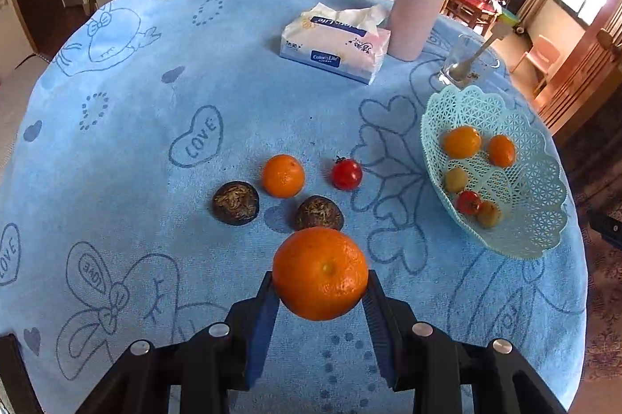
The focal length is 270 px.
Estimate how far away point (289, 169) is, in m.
0.23
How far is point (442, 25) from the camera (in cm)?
38.9
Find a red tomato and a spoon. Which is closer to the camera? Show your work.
Red tomato: pixel (346, 174), depth ≈ 24.7 cm
Spoon: pixel (464, 65), depth ≈ 29.9 cm
Compare the depths: 24.7 < 29.9
Closer to the camera: red tomato
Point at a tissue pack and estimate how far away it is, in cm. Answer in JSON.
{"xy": [334, 43], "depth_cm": 28.4}
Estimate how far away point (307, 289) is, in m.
0.10
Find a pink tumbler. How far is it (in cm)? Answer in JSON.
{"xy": [421, 10], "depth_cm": 27.0}
